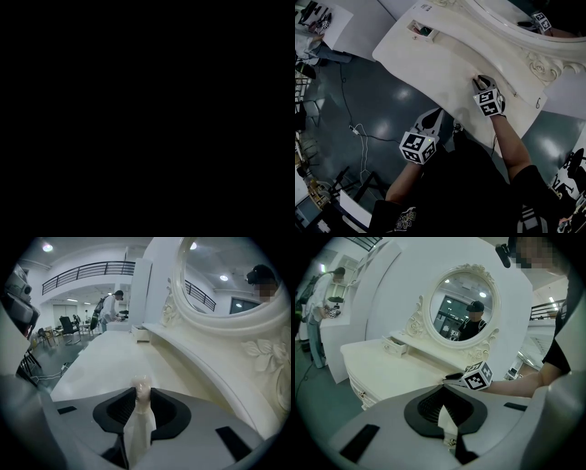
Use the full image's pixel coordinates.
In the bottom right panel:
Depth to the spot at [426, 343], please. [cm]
50 cm

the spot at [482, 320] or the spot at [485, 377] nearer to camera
The spot at [485, 377]

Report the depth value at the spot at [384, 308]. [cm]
52 cm

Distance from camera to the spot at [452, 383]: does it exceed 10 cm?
Yep

